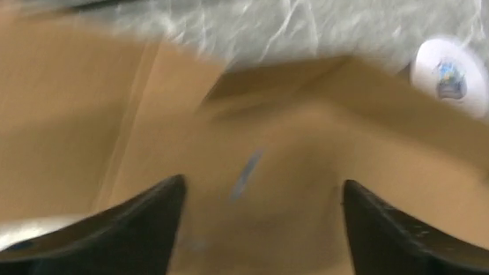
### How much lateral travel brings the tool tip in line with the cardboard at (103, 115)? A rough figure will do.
The horizontal offset in the image from the tool tip to the cardboard at (103, 115) is 61 mm to the left.

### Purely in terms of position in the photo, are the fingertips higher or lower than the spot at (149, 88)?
In the photo, the fingertips appear lower than the spot at (149, 88).

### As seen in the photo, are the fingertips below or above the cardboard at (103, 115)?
The fingertips appear below the cardboard at (103, 115) in the photo.

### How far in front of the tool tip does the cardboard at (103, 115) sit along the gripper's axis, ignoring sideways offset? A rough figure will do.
The forward distance from the fingertips along the tool axis to the cardboard at (103, 115) is 12 mm.

